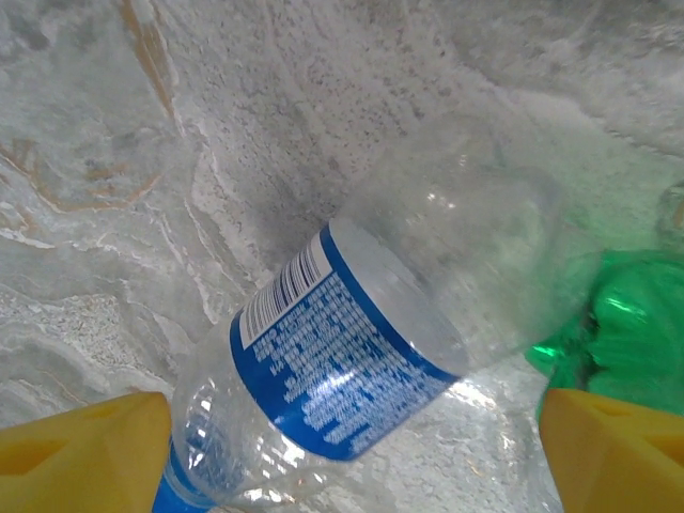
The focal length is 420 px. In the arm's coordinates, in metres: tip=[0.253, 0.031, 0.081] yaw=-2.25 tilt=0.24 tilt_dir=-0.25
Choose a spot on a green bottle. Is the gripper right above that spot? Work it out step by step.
Green bottle: pixel (631, 321)
Going straight down, the gripper lands at: (356, 397)
Gap right in the picture ≈ 0.069 m
Gap up in the picture ≈ 0.015 m
Picture right, in the arm's axes = (cos(yaw), sin(yaw)) = (cos(-2.25), sin(-2.25)) = (-0.628, -0.778)
Picture up, in the arm's axes = (-sin(yaw), cos(yaw)) = (0.778, -0.628)
Move = gap right × picture right + gap up × picture up = 0.069 × (-0.628, -0.778) + 0.015 × (0.778, -0.628) = (-0.032, -0.063) m
New position = tip + move = (0.253, 0.031) + (-0.032, -0.063) = (0.221, -0.032) m
Distance to move = √((-0.032)² + (-0.063)²) = 0.071 m
Lined up (within 0.02 m)? 0.071 ≥ 0.02, so no
